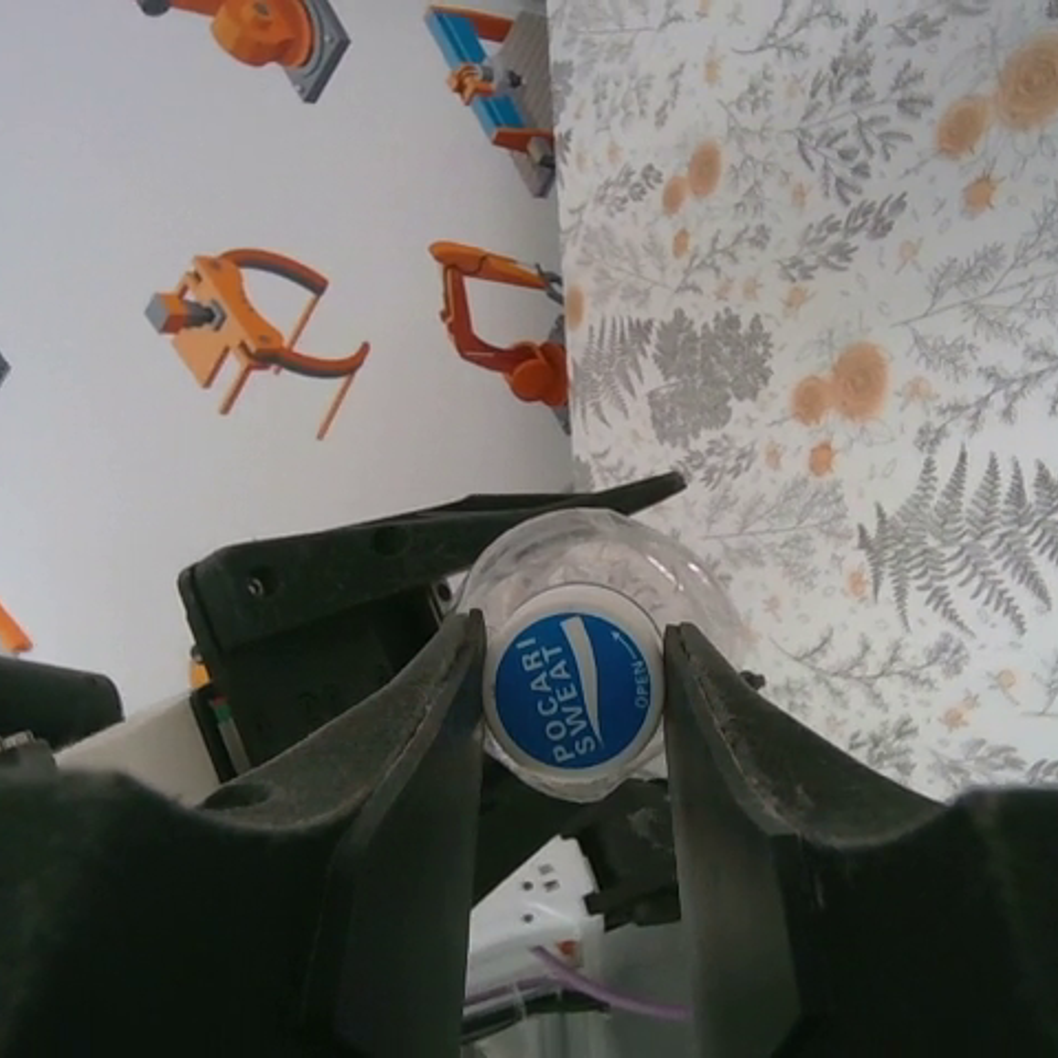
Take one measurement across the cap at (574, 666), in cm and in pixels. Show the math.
Actual size ≈ 3.0 cm
Opposite edges: (574, 585), (574, 781)
Apparent size = 781 - 585 = 196 px
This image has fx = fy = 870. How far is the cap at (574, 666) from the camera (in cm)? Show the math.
Depth = focal length * actual size / apparent size = 870 * 3.0 / 196 = 13.3 cm
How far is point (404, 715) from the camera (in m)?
0.10
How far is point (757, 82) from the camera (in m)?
0.57
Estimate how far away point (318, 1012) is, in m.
0.06
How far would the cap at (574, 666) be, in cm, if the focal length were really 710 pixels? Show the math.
Depth = focal length * actual size / apparent size = 710 * 3.0 / 196 = 10.9 cm
